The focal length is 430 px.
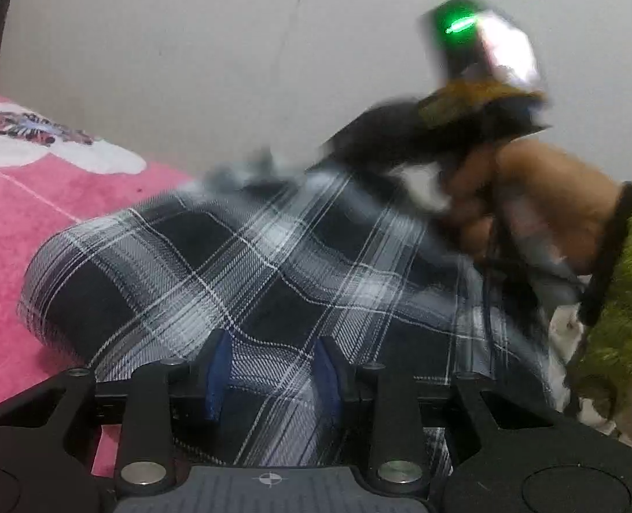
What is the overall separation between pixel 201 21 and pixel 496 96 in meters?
1.050

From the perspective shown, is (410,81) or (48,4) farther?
(48,4)

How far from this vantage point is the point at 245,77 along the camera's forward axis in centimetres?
105.0

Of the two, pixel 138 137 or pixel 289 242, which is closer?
pixel 289 242

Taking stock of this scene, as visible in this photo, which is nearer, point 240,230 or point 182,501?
point 182,501

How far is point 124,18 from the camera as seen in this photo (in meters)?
1.075

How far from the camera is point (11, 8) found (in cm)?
118.1

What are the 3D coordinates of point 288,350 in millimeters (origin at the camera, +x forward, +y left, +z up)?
(160, 10, -35)

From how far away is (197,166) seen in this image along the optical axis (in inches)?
46.21

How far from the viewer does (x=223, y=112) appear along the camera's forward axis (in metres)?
1.099

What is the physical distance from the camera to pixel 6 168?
0.305 m

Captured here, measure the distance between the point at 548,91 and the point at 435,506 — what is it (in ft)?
3.469

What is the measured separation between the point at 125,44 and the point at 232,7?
1.225 feet

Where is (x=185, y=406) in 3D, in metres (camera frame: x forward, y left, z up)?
(0.095, 0.030, -0.036)

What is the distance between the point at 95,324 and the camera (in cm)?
15.1

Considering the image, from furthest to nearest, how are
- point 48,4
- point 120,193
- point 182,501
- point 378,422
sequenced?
point 48,4
point 120,193
point 378,422
point 182,501

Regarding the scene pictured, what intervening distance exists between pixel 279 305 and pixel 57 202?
0.227 meters

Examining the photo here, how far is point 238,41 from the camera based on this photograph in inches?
40.13

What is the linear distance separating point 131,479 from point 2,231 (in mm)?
266

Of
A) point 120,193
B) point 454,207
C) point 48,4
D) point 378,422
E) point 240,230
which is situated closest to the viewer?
point 378,422

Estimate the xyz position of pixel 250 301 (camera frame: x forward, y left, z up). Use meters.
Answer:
(0.178, 0.027, -0.019)

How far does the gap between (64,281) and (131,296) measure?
0.030 meters

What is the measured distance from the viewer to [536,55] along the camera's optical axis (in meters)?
0.845
